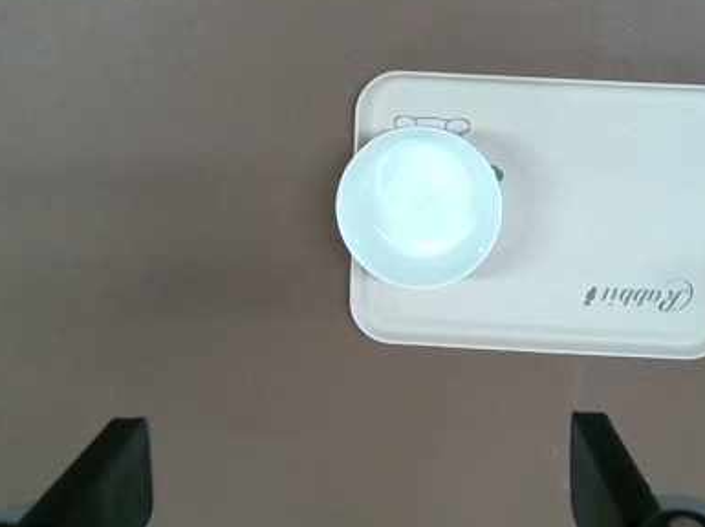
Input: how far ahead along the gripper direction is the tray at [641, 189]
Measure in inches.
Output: 15.5
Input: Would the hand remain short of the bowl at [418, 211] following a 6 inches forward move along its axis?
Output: yes
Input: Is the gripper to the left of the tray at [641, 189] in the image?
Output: yes
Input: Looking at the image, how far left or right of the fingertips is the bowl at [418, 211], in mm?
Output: right 17
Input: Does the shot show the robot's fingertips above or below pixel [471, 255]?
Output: below
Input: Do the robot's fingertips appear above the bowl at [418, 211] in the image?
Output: no
